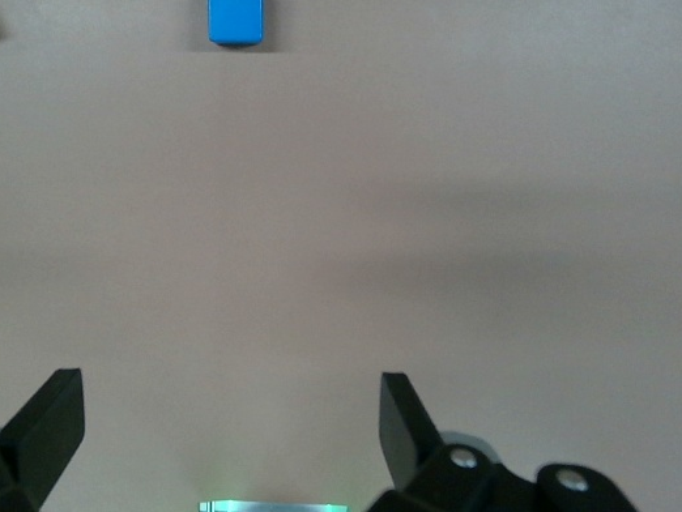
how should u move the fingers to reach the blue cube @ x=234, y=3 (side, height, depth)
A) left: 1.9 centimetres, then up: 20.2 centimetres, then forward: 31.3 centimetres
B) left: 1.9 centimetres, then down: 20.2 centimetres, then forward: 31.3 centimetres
A
